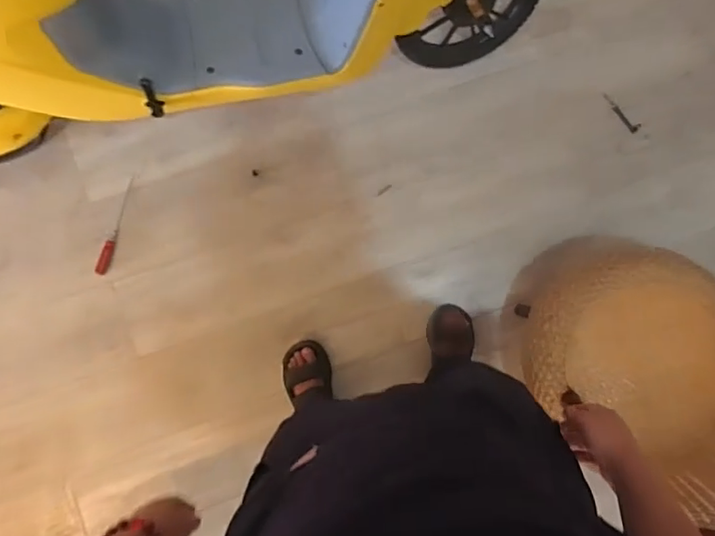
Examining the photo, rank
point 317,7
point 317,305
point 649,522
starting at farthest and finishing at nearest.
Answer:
point 317,305 > point 317,7 > point 649,522

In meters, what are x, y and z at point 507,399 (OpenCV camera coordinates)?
(0.194, 0.166, 0.671)

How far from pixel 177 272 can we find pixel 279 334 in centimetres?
28.8

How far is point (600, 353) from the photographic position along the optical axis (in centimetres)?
108.7

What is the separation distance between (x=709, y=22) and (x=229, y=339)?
1.537m

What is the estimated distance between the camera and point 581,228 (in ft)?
4.791

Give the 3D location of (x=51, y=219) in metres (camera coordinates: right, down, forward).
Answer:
(-0.701, -0.119, 1.394)

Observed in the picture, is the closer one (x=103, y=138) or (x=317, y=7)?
(x=317, y=7)

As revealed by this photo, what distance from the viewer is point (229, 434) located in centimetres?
142.6

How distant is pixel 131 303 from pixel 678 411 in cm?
127.6

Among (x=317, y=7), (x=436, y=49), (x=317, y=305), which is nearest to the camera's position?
(x=317, y=7)

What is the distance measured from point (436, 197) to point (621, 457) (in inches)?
37.11

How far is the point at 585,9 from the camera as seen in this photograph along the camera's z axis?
136.4 centimetres

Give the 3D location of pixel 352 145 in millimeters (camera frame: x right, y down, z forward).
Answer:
(-5, -311, 1366)

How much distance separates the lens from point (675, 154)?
53.89 inches

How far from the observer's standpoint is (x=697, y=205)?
139.1cm

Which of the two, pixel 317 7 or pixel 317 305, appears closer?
pixel 317 7

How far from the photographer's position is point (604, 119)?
4.508 feet

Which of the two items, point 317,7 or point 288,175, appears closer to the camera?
point 317,7

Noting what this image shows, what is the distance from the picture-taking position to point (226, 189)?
4.545ft

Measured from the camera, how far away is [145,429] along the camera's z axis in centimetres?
141.1

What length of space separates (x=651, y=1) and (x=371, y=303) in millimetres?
1129

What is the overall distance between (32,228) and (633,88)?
1546mm
